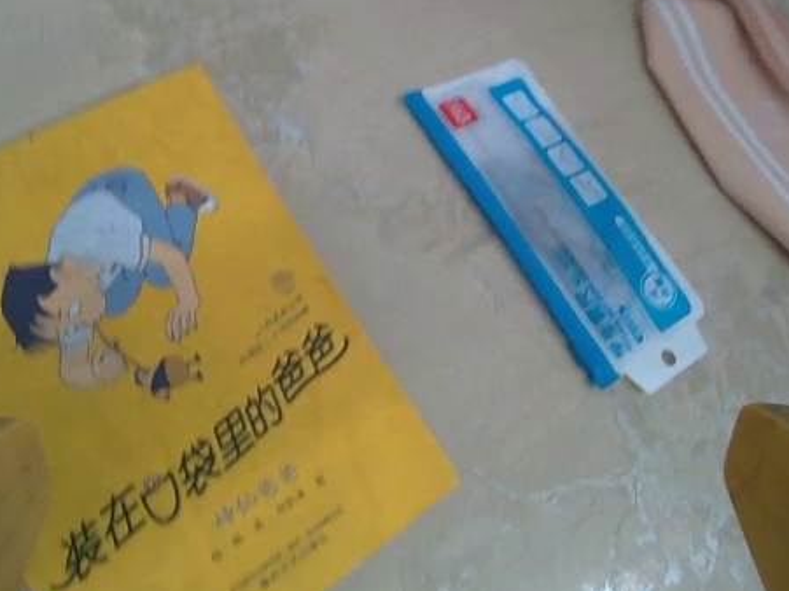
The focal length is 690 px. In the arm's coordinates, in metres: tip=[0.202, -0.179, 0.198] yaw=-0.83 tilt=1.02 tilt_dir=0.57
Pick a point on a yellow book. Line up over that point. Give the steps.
Yellow book: at (154, 355)
Where the gripper would land: (248, 543)
Offset right in the image ≈ -0.042 m
Offset up in the image ≈ 0.063 m
Image right, in the arm's axes = (cos(yaw), sin(yaw)) = (cos(-0.83), sin(-0.83)) = (0.675, -0.738)
Image up, in the arm's axes = (-sin(yaw), cos(yaw)) = (0.738, 0.675)
Move = offset right · image right + offset up · image up = -0.042 · (0.675, -0.738) + 0.063 · (0.738, 0.675) = (0.018, 0.074) m
New position = tip + move = (0.202, -0.179) + (0.018, 0.074) = (0.220, -0.105) m
Distance to move = √(0.018² + 0.074²) = 0.076 m
Already lined up (within 0.02 m)? 0.076 ≥ 0.02, so no
